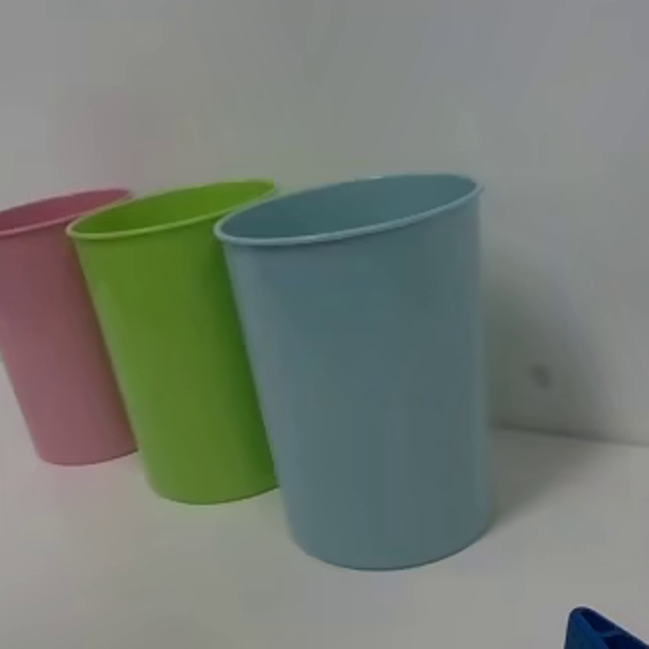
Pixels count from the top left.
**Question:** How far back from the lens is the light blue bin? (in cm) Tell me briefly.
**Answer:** Somewhere near 44.3 centimetres.

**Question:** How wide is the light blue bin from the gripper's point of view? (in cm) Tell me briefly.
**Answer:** Something like 14.0 centimetres.

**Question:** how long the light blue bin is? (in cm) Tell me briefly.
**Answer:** Approximately 26.4 centimetres.

